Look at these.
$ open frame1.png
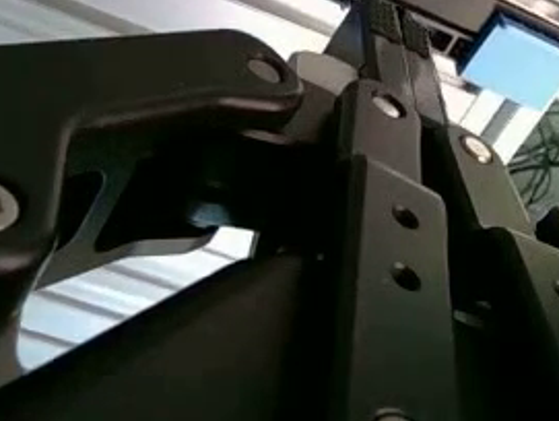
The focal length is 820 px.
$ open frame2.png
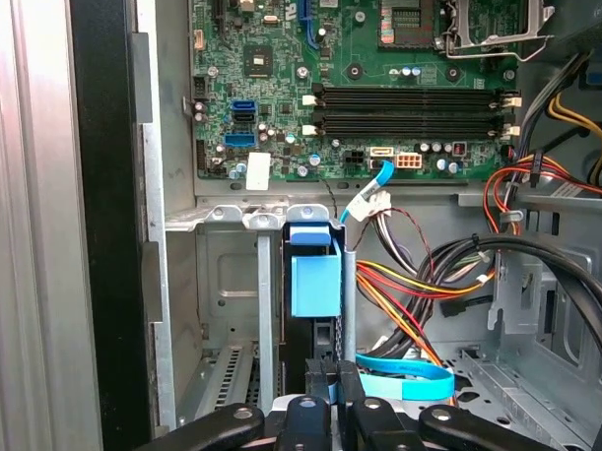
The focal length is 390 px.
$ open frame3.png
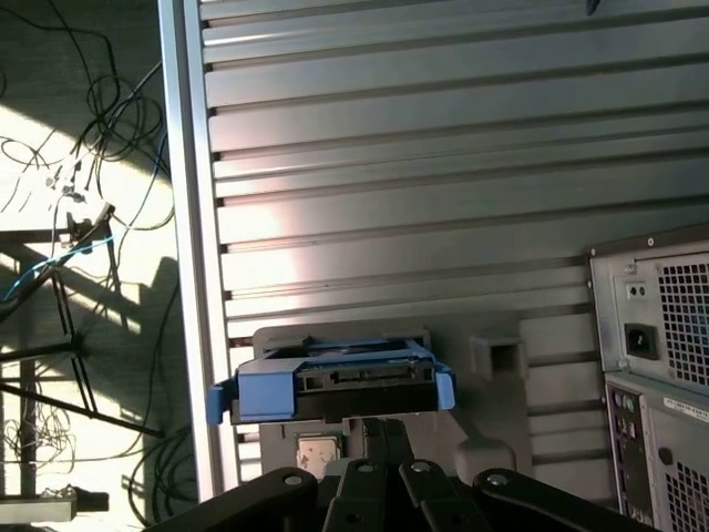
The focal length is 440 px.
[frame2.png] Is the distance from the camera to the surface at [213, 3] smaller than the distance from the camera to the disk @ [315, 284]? no
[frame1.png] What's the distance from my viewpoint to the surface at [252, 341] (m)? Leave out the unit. 0.080
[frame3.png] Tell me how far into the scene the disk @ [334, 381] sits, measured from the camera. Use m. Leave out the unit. 0.210
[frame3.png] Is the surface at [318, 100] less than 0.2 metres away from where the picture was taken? no
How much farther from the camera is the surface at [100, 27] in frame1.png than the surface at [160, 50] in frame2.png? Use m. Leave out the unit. 0.162
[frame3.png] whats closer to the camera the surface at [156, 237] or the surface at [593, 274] surface at [593, 274]
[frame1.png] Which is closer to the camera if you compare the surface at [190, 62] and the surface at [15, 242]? surface at [15, 242]
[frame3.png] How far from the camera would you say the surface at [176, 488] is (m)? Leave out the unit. 1.201
